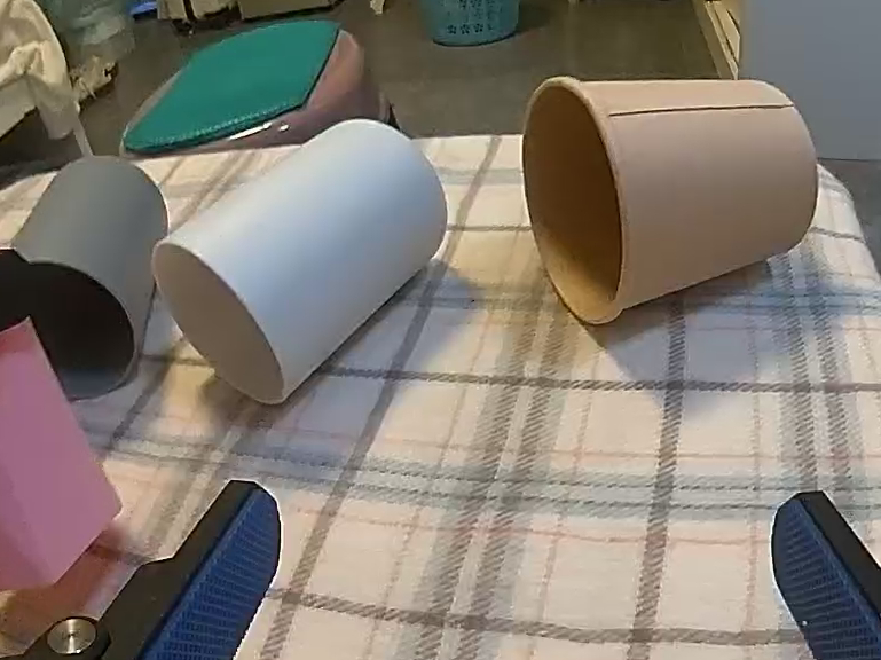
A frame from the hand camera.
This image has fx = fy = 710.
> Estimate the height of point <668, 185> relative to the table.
64 mm
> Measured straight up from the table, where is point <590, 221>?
16 mm
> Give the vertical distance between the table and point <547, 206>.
23 mm
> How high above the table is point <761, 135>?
67 mm
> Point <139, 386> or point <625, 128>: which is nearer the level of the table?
point <139, 386>
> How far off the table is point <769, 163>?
59 mm
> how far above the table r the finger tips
68 mm
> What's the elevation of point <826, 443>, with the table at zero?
0 mm
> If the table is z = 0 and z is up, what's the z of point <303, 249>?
55 mm
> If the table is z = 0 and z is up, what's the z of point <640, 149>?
75 mm
